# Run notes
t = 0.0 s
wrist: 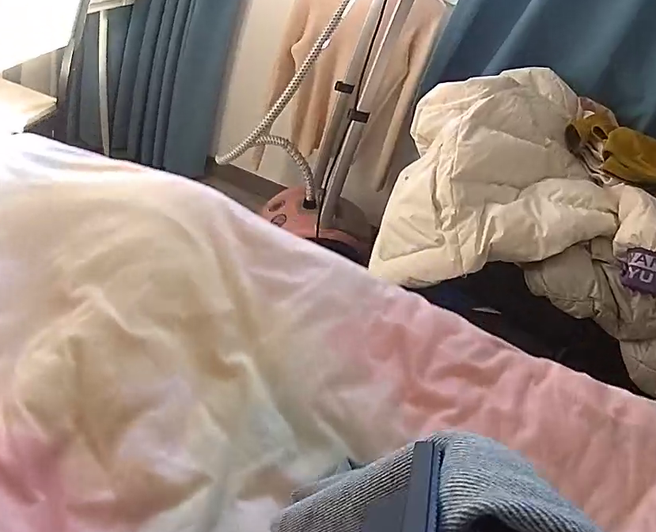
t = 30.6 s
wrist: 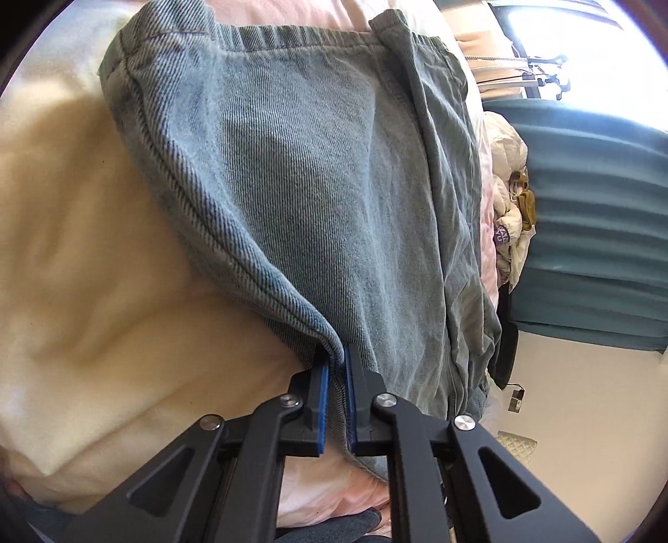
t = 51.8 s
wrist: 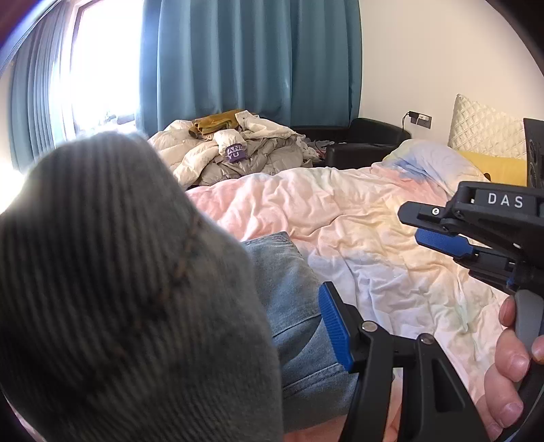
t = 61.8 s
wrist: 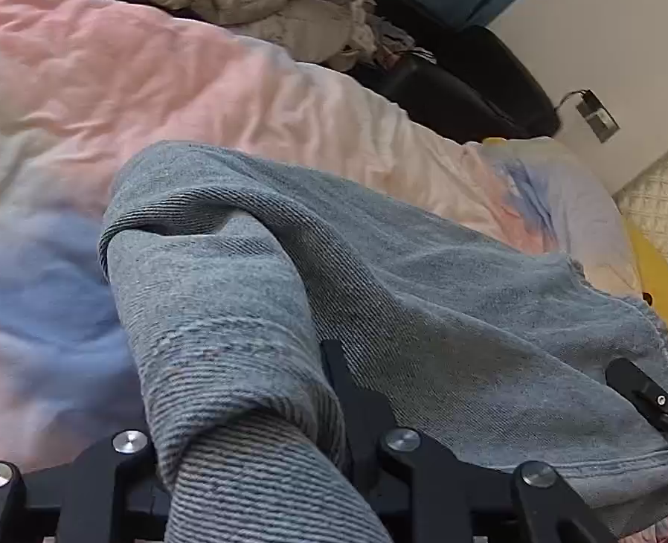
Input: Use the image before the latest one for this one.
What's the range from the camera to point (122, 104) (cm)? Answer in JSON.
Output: {"estimate_cm": 96.0}
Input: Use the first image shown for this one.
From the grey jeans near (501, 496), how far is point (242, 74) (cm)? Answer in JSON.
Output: {"estimate_cm": 157.8}
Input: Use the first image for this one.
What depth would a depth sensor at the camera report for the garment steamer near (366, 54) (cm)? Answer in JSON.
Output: {"estimate_cm": 110.5}
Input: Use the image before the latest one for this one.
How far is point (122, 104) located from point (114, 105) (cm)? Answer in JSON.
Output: {"estimate_cm": 7.4}
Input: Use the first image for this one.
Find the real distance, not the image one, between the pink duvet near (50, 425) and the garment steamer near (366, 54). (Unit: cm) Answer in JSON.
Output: {"estimate_cm": 106.7}
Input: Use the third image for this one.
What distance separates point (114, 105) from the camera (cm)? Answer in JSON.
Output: {"estimate_cm": 94.7}
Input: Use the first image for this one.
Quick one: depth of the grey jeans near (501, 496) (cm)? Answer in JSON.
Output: {"estimate_cm": 8.4}
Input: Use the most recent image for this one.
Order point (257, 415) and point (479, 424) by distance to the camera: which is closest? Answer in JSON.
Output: {"estimate": "point (257, 415)"}
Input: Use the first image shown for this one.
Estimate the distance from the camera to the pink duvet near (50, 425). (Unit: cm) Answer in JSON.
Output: {"estimate_cm": 26.8}
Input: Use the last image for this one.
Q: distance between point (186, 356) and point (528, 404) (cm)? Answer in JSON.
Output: {"estimate_cm": 14.1}
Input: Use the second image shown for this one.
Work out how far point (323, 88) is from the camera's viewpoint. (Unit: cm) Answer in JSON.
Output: {"estimate_cm": 10.4}
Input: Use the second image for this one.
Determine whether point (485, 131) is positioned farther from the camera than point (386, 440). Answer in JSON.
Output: {"estimate": true}
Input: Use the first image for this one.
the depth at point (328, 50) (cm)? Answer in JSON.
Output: {"estimate_cm": 122.0}
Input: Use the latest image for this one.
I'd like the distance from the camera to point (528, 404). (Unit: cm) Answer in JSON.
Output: {"estimate_cm": 16.8}
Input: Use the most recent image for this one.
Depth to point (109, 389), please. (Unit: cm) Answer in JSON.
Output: {"estimate_cm": 24.1}
